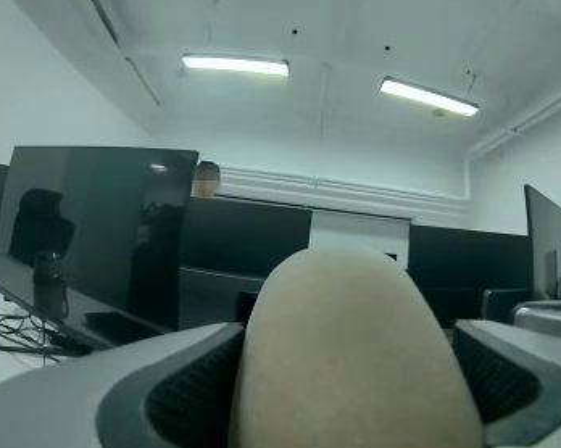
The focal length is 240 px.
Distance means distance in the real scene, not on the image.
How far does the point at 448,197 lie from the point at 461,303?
2719mm

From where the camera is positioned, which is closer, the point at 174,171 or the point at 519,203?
the point at 174,171

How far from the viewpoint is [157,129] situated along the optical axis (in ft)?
12.184

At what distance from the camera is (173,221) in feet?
1.261

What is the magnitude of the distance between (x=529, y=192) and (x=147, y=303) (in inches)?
25.80

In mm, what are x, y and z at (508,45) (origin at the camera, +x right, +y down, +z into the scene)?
(2187, -1822, 1358)

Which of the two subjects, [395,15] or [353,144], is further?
[353,144]

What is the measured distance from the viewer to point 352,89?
2.726 m

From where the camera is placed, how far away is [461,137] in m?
2.828

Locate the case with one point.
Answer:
(358, 411)

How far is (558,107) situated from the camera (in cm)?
125.5

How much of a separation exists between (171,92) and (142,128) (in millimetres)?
742

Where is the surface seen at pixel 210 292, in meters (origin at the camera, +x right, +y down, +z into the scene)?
(-0.164, 0.157, 0.571)

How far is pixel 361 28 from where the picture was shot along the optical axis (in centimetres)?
191.5

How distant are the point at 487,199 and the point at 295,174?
2.729 meters

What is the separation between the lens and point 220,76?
3099 mm

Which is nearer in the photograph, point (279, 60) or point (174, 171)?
point (174, 171)

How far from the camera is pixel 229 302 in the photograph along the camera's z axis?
1.835 ft
